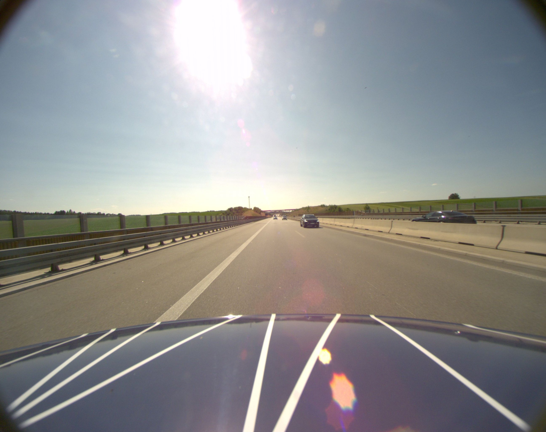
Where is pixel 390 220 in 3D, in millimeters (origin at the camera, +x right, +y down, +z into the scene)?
(22334, 516, 36670)

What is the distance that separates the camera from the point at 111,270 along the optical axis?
6450mm

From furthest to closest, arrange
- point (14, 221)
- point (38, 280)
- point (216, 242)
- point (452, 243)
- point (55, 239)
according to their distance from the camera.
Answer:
point (216, 242) → point (452, 243) → point (55, 239) → point (14, 221) → point (38, 280)

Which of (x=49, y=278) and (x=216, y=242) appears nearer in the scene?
(x=49, y=278)

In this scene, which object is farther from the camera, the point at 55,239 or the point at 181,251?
the point at 181,251

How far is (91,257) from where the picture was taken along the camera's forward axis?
21.4 feet

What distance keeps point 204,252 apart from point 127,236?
4.39 m

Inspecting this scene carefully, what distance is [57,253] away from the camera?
5743mm

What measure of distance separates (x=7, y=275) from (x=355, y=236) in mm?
16030

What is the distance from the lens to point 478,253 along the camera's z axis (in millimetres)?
6953

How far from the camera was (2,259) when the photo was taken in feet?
15.0

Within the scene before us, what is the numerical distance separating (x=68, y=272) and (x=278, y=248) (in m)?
7.60

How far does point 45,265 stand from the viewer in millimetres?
5278

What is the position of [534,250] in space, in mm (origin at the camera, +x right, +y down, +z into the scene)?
(7567, 941, 5569)

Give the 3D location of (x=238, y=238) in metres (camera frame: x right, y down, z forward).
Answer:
(-2.66, 1.56, 14.36)

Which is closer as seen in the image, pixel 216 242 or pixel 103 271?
pixel 103 271

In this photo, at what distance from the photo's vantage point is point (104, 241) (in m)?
8.68

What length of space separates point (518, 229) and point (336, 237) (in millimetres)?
9173

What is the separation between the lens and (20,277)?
220 inches

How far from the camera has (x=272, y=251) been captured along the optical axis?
9.02m

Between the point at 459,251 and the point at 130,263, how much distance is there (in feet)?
42.5

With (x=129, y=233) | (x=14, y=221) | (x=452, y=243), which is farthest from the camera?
(x=129, y=233)

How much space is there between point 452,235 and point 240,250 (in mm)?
9404
